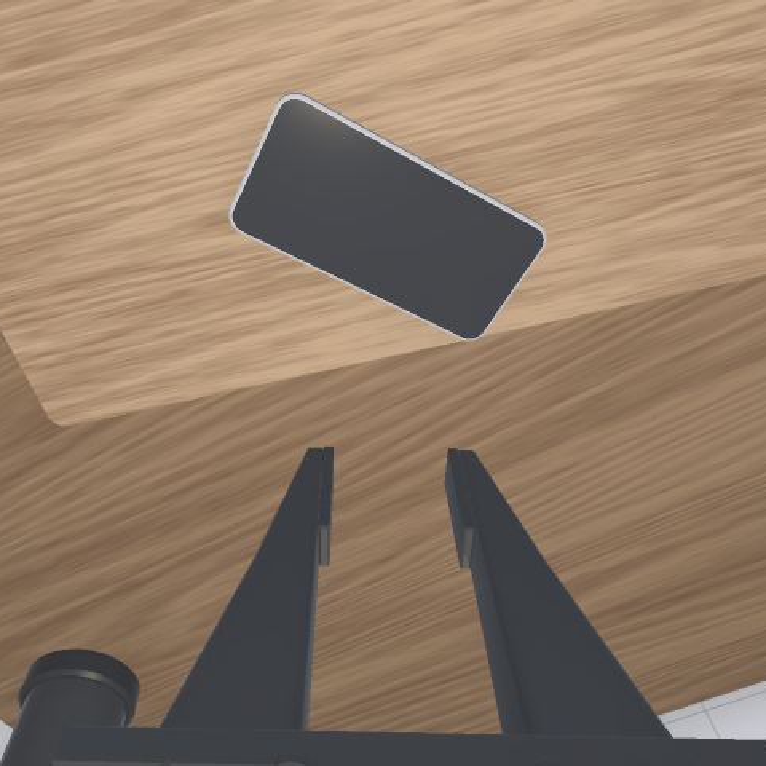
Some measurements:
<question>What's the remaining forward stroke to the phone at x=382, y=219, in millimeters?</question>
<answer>220 mm</answer>
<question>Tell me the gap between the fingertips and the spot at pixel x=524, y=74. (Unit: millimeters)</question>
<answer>249 mm</answer>
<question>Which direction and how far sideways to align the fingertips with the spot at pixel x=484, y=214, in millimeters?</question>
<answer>58 mm right</answer>
